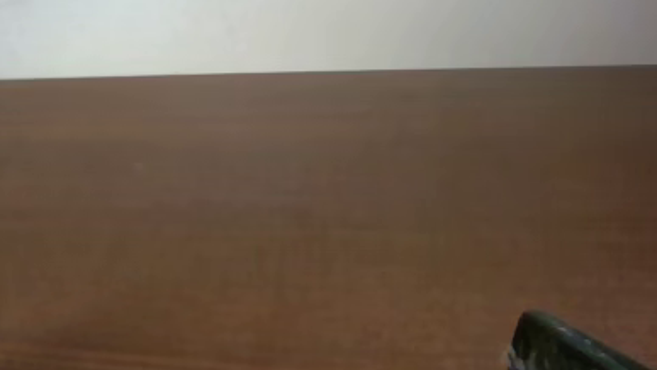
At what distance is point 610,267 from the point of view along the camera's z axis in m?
0.37

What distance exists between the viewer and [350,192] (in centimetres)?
42.9

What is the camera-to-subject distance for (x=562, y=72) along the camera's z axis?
0.62 meters

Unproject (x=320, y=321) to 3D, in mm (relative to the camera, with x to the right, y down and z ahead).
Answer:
(-6, 77, 323)

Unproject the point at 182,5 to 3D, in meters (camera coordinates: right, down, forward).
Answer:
(-0.159, -0.195, 0.571)

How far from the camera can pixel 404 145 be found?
489mm

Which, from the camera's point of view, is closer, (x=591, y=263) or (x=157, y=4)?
(x=591, y=263)

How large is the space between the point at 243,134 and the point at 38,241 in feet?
0.66

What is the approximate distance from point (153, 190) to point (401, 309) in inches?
8.39

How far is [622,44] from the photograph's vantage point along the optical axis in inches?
24.32

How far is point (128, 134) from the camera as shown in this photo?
500mm

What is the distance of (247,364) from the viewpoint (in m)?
0.30

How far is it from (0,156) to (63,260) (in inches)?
7.05

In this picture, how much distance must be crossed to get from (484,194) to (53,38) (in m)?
0.49

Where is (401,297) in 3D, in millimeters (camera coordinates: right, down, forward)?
(41, 66, 341)

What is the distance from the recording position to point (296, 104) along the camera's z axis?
55.5 cm

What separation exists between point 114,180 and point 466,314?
28.4cm

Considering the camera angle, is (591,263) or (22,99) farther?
(22,99)

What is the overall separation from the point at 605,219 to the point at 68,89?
0.53 m

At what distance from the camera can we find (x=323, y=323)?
1.061ft

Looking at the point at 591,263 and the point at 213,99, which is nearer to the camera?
the point at 591,263

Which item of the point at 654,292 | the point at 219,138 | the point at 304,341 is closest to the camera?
the point at 304,341

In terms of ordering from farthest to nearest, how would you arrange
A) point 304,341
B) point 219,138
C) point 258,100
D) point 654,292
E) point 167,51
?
point 167,51
point 258,100
point 219,138
point 654,292
point 304,341
